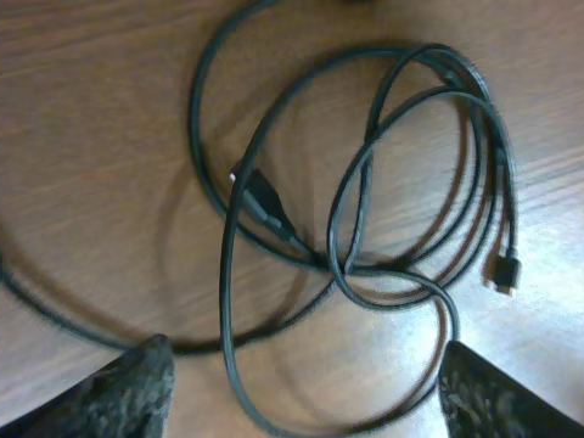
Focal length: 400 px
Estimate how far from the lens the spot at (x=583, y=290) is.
307 millimeters
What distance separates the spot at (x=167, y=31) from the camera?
203 millimeters
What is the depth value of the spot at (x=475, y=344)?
291 millimeters
